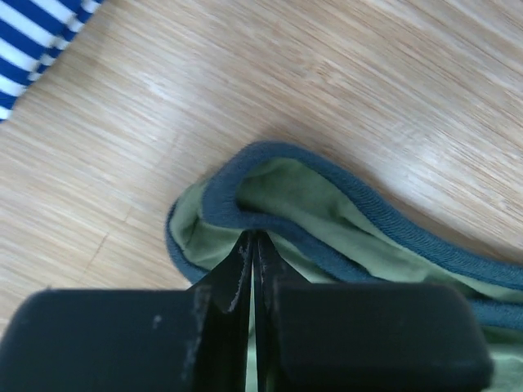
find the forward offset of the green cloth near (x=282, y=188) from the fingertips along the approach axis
Along the gripper's pointing direction, the green cloth near (x=282, y=188) lies ahead of the fingertips by 0.4 inches.
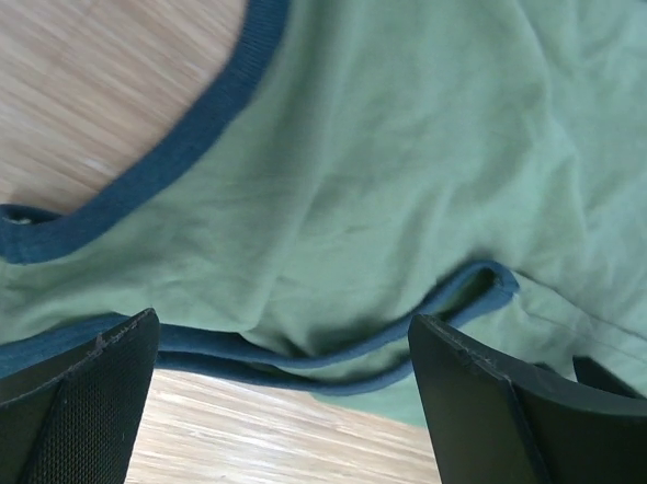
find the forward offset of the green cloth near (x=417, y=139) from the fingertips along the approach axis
Along the gripper's pointing direction, the green cloth near (x=417, y=139) lies ahead of the fingertips by 3.8 inches.
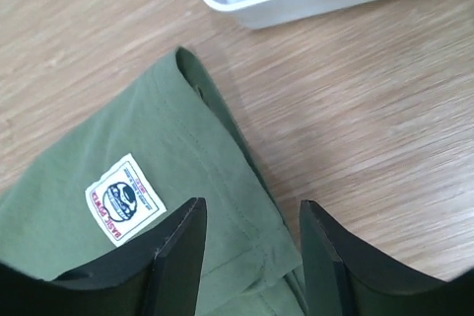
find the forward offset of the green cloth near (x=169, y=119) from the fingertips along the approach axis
Along the gripper's pointing direction, the green cloth near (x=169, y=119) lies ahead of the fingertips by 2.7 inches.
